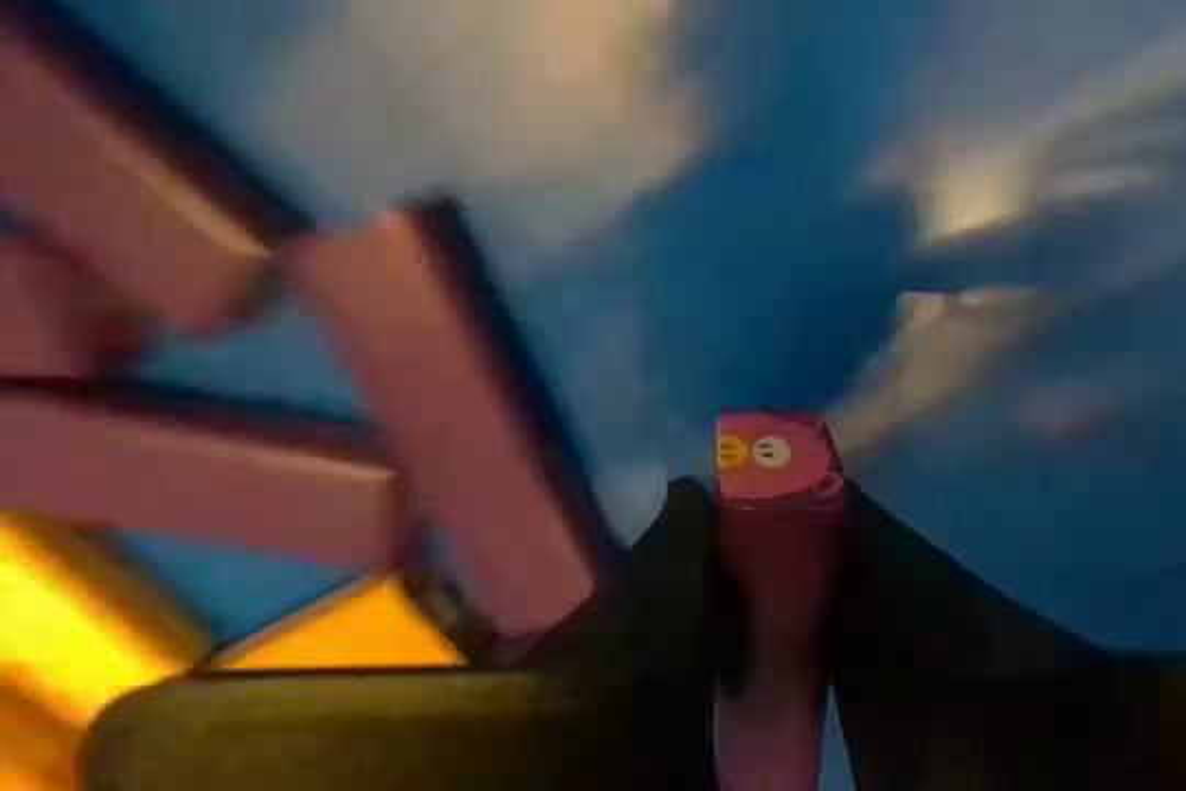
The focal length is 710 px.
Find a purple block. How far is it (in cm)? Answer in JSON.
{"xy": [139, 464], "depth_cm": 12.2}
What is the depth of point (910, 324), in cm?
12.0
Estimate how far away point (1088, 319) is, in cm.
11.7
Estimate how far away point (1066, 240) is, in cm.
11.3
